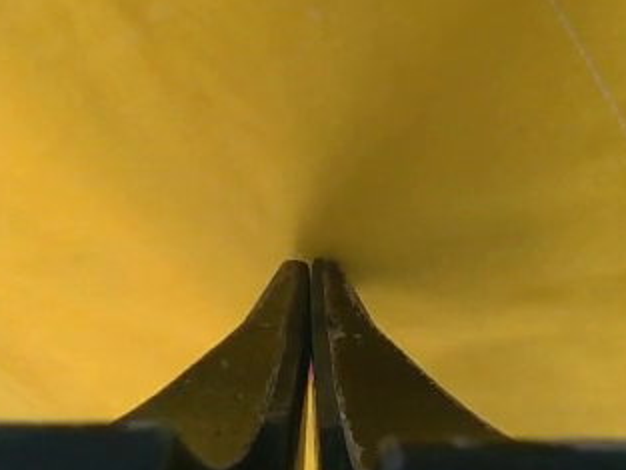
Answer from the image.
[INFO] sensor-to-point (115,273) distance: 7.3 in
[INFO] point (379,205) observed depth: 5.1 in
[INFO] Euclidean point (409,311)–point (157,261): 2.3 in
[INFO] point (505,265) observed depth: 5.0 in
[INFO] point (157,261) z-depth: 6.8 in
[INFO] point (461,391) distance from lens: 6.4 in
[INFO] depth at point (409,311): 5.9 in
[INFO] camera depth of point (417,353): 6.2 in
